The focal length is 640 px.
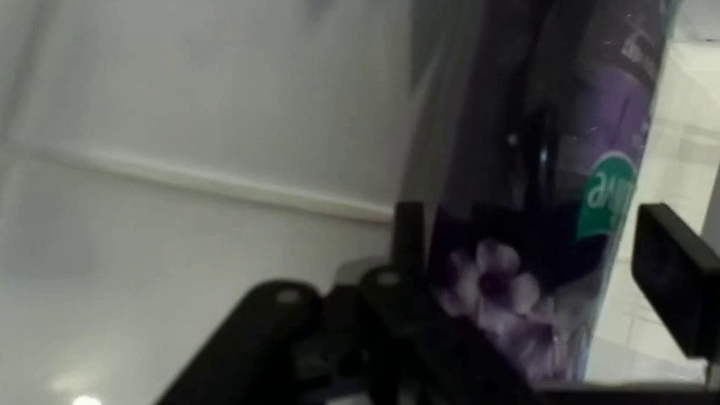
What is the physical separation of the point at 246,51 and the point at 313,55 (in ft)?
0.064

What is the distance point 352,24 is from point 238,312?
0.274 ft

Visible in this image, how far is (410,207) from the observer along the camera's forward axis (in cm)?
15.6

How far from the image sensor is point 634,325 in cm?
35.7

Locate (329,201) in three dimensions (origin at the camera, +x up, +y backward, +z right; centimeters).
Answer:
(0.0, -17.3, -0.8)

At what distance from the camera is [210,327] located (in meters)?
0.156

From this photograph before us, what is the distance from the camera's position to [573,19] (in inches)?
5.62

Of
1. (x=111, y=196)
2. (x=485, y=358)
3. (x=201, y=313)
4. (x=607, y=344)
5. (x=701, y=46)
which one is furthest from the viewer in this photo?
(x=607, y=344)

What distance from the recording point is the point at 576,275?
0.498ft

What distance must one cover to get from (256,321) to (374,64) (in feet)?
0.285

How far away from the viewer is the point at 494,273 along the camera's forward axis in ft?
0.501

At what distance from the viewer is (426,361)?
92 mm

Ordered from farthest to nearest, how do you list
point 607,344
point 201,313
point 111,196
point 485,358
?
1. point 607,344
2. point 201,313
3. point 111,196
4. point 485,358

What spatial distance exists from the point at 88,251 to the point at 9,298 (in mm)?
15

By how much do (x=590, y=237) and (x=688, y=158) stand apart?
27.5cm

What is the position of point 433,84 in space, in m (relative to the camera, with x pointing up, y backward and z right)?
(0.036, -0.192, 0.023)

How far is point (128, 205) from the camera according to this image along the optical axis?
0.442 ft

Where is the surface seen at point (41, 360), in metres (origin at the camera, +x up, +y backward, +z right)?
(-0.030, -0.131, -0.061)

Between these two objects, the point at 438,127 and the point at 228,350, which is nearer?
the point at 228,350

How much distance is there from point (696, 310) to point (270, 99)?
10.4cm

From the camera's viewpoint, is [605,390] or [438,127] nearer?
[605,390]

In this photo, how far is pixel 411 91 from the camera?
0.609 ft

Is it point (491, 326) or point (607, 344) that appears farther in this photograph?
point (607, 344)
